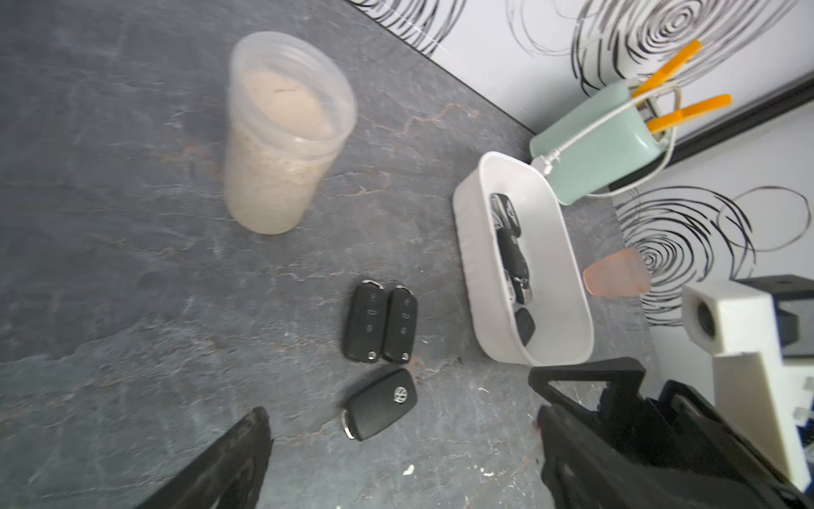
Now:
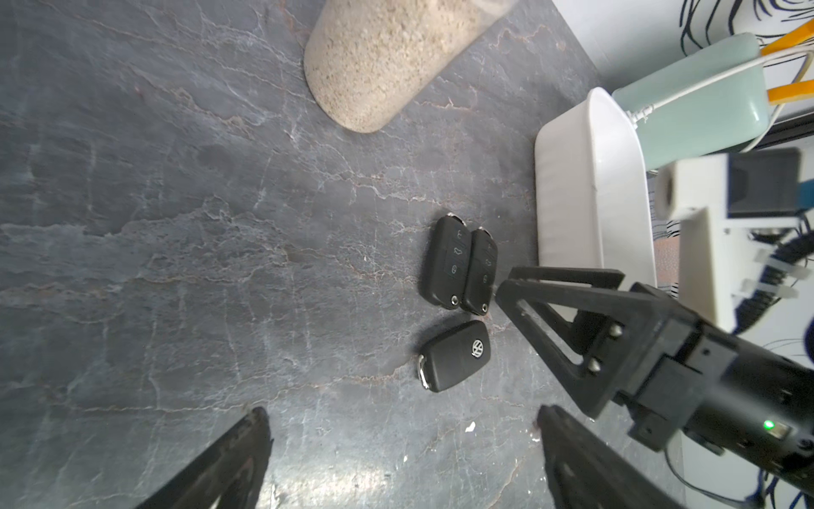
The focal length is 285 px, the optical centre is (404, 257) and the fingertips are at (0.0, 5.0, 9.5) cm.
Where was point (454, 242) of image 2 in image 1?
[368, 305]
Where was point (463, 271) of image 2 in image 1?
[380, 328]
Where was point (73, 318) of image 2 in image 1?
[35, 425]
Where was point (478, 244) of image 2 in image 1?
[395, 302]
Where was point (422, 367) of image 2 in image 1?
[346, 420]
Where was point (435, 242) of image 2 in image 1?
[353, 307]
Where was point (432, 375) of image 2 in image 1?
[355, 426]
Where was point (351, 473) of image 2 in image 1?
out of view
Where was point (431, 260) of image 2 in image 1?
[349, 324]
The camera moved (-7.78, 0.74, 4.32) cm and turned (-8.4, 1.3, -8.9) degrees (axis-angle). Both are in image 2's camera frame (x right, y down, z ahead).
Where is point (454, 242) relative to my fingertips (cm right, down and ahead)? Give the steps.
In image 1: (368, 305)
Lens distortion: small
Corrected for the turn = (368, 305) rotated by (8.4, -1.3, 8.9) degrees = (358, 256)
Disparity in x = 358 - 454 = -96 px
Pixels from centre = 358 - 404 = -46 px
Depth = (focal length * move right - pixels from centre * move ahead) / disparity = (285 * (-7.78) - (-46) * 4.32) / (-96) = (-2217.3 - (-198.72)) / (-96) = -2018.58 / (-96) = 21.0 cm
Right of the camera = (x - centre x) * depth / focal length = (454 - 404) * 21.0 / 285 = 3.7 cm
Down from the camera = (y - centre y) * depth / focal length = (242 - 257) * 21.0 / 285 = -1.1 cm
Offset = (right, down, depth) - fingertips = (3.7, -1.1, 21.0) - (0.0, 5.0, 9.5) = (3.7, -6.1, 11.5) cm
If I closed now, would that point be between the fingertips? no
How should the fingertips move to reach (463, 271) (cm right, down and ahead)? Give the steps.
In image 1: (380, 328)
Lens distortion: small
Corrected for the turn = (380, 328) rotated by (8.4, -1.3, 8.9) degrees = (367, 280)
Disparity in x = 367 - 463 = -96 px
Pixels from centre = 367 - 404 = -37 px
Depth = (focal length * move right - pixels from centre * move ahead) / disparity = (285 * (-7.78) - (-37) * 4.32) / (-96) = (-2217.3 - (-159.84)) / (-96) = -2057.46 / (-96) = 21.4 cm
Right of the camera = (x - centre x) * depth / focal length = (463 - 404) * 21.4 / 285 = 4.4 cm
Down from the camera = (y - centre y) * depth / focal length = (271 - 257) * 21.4 / 285 = 1.1 cm
Offset = (right, down, depth) - fingertips = (4.4, 1.1, 21.4) - (0.0, 5.0, 9.5) = (4.4, -3.9, 11.9) cm
If I closed now, would that point be between the fingertips? no
